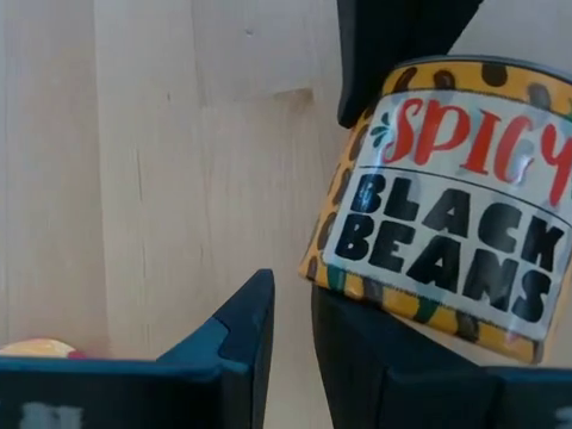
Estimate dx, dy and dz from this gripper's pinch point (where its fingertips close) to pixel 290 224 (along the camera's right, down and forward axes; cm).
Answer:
(0.0, -1.6, 4.2)

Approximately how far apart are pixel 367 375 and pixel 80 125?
6.40 inches

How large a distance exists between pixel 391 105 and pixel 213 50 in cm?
10.7

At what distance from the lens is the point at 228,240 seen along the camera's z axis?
0.153 metres

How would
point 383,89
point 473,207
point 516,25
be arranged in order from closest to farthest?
1. point 473,207
2. point 383,89
3. point 516,25

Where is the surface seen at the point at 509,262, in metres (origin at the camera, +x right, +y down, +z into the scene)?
(0.040, 0.009, 0.072)

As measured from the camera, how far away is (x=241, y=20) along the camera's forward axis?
16.8cm

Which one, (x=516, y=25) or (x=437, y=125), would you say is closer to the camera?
(x=437, y=125)

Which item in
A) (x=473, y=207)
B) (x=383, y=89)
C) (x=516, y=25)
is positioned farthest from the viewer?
(x=516, y=25)

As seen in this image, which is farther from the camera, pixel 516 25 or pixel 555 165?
pixel 516 25

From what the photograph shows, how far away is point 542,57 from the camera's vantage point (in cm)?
15.4

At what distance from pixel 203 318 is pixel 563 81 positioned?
130 millimetres

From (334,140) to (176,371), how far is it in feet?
0.434

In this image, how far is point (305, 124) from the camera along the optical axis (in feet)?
0.518

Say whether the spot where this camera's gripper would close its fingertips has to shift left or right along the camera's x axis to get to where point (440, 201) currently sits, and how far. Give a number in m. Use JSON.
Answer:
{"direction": "right", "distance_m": 0.028}

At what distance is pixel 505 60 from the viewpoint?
7.8 cm

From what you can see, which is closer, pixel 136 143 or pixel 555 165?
pixel 555 165

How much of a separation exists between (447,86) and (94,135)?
0.480 feet

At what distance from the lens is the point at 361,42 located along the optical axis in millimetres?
92

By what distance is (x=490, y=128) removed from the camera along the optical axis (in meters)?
0.076

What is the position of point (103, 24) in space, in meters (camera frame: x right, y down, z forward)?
(-0.086, -0.090, 0.175)

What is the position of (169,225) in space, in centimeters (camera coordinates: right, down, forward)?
(-4.8, 0.5, 15.7)

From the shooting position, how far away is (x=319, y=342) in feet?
0.308

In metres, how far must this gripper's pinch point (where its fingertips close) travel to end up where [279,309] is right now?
0.041

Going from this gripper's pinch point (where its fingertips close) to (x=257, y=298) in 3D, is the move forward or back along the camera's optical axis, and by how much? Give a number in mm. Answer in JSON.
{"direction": "back", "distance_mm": 26}

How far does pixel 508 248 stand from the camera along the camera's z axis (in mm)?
72

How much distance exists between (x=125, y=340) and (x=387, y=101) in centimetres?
13.1
